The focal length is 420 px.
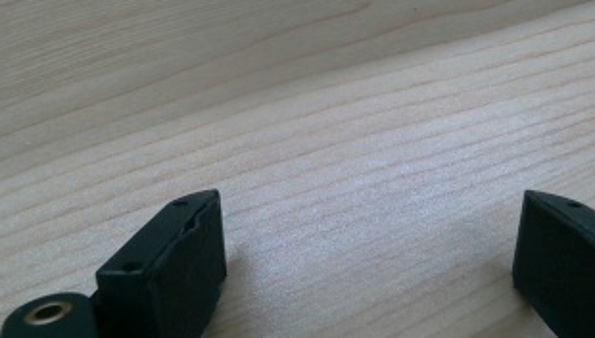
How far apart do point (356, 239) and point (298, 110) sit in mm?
46

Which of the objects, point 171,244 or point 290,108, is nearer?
point 171,244

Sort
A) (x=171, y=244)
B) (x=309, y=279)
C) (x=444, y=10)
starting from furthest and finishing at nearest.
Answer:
(x=444, y=10) > (x=309, y=279) > (x=171, y=244)

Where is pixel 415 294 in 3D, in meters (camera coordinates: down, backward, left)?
(0.031, -0.098, -0.029)

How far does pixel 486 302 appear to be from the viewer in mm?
96

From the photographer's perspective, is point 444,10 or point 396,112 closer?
point 396,112

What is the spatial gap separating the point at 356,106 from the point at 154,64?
70 mm

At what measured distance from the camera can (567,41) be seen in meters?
0.141

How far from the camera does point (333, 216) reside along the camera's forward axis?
11.1 cm

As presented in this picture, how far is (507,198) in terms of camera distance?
0.361ft

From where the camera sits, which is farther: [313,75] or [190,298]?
[313,75]

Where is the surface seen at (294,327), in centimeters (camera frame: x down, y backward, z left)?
(3.7, -9.6, 0.1)

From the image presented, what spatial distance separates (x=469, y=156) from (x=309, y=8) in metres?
0.081

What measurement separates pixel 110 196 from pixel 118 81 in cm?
4.4

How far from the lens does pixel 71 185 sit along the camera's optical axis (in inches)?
4.79

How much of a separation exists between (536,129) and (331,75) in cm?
6.6

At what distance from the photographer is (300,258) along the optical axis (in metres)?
0.105

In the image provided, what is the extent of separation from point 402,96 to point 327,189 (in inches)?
1.62

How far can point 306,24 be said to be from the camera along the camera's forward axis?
15.2 cm

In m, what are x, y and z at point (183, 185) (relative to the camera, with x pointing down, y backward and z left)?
(0.005, -0.119, 0.032)

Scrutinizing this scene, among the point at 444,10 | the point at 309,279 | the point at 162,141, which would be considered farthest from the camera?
the point at 444,10

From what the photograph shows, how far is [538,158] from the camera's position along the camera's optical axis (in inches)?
4.58

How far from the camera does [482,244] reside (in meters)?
0.104
